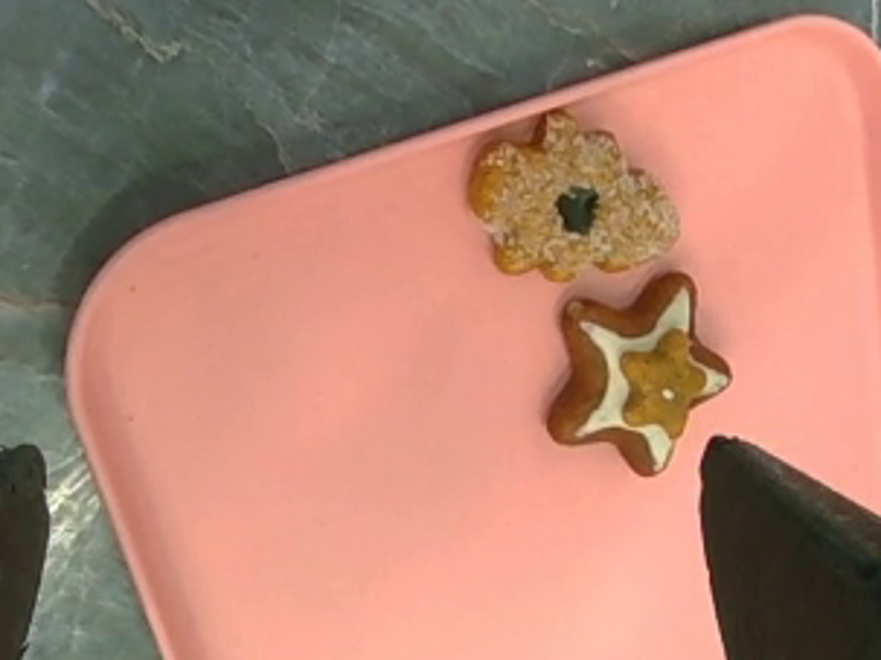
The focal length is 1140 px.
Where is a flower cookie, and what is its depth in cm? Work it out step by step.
Location: (562, 210)
Edges: (492, 240), (635, 168)
Apparent size = √((635 − 492)² + (240 − 168)²) = 160 px
Physical size ≈ 3.8 cm
Distance = focal length × physical size / apparent size = 1140 × 3.8 / 160 = 27.1 cm
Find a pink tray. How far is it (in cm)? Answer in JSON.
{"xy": [434, 620], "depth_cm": 29.0}
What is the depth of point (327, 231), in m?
0.254
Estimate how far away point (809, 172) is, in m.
0.300
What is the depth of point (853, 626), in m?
0.100
